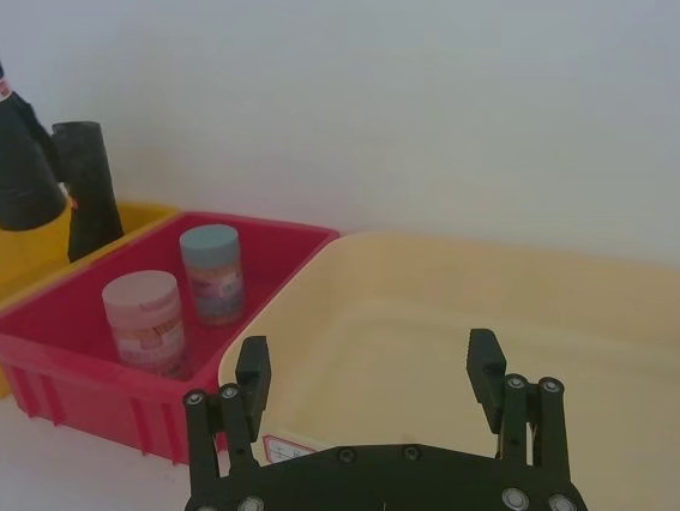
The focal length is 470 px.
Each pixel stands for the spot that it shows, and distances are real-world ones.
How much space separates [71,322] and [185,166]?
0.646ft

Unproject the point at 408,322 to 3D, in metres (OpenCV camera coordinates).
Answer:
(0.061, 0.060, 0.423)

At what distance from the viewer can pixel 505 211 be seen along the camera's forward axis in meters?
0.388

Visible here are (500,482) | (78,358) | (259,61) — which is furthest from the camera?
(259,61)

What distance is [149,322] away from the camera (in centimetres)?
31.8

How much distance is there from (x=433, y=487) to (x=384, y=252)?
328 mm

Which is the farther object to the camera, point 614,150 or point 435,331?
point 435,331

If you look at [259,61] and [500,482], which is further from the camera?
[259,61]

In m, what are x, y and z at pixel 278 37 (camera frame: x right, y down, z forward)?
(-0.050, -0.178, 0.386)

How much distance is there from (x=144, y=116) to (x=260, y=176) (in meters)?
0.140

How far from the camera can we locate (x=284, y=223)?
0.464 m

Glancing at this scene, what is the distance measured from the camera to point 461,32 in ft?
1.076

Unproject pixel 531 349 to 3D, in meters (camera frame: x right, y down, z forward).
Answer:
(0.156, 0.077, 0.382)

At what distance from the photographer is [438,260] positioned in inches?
16.20

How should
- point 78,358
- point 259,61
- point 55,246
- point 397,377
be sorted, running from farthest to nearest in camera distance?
point 55,246, point 259,61, point 397,377, point 78,358

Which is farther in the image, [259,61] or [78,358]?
[259,61]

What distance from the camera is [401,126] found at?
385 millimetres

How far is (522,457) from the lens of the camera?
12.6 cm

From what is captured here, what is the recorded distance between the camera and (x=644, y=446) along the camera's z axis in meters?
0.300

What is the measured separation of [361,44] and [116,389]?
29.2cm

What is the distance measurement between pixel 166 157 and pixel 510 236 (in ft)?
1.157

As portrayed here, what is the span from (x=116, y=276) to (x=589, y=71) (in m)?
0.399

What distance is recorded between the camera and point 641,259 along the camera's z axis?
363 millimetres
